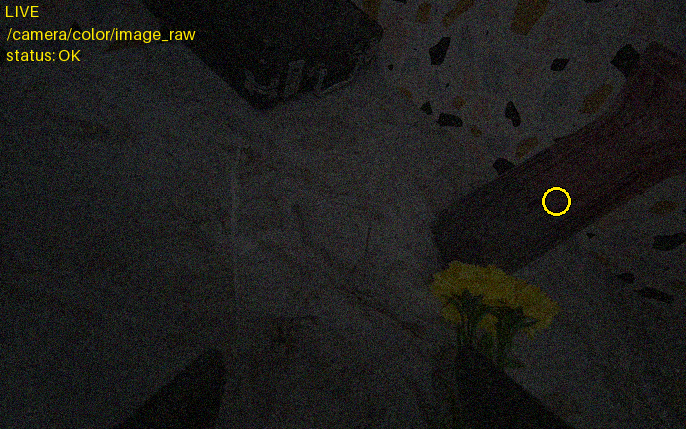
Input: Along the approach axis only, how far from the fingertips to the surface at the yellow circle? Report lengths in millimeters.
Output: 136 millimeters more.
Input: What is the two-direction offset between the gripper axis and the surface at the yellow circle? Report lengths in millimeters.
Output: Approximately 193 millimeters right and 8 millimeters up.
